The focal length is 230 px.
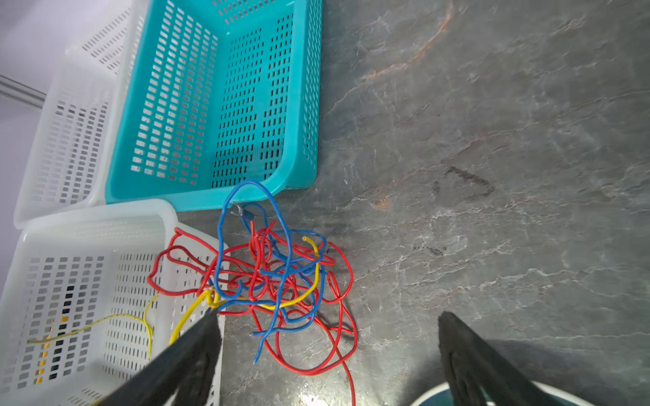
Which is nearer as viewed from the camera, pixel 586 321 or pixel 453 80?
pixel 586 321

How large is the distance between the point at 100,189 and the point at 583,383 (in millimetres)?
488

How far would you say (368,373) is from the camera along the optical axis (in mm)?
212

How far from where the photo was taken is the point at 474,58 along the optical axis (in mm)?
233

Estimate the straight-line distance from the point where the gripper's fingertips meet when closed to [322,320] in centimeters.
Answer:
16.2

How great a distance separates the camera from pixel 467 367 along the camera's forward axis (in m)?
0.07

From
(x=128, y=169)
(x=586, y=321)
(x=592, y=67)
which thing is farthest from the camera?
(x=128, y=169)

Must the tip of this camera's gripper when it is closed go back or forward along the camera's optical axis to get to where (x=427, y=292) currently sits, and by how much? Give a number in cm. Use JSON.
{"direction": "forward", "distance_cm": 11.3}

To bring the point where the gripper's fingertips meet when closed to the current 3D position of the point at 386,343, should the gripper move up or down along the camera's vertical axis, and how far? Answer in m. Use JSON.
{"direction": "down", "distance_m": 0.079}

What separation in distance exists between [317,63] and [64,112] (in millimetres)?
520

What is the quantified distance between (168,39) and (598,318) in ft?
1.79

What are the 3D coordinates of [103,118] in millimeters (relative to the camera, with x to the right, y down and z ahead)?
(-479, -152, 484)

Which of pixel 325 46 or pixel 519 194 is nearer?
pixel 519 194

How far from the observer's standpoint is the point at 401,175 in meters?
0.24

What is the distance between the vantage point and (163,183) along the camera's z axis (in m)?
0.31

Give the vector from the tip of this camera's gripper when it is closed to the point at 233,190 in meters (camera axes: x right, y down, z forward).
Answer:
(-0.071, -0.054, 0.080)

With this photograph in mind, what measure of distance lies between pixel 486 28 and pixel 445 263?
22.7cm

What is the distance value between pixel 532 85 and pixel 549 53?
31mm

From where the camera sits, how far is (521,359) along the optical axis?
6.82 inches

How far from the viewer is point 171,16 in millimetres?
340

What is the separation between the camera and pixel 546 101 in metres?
0.20

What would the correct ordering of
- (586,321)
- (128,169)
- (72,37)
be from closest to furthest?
(586,321) → (128,169) → (72,37)

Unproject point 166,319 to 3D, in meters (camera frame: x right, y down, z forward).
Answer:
(-0.131, 0.094, 0.184)

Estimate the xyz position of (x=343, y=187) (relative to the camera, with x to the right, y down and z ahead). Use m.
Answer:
(0.017, -0.008, 0.261)

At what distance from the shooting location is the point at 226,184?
1.106ft

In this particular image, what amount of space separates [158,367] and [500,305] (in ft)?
0.74
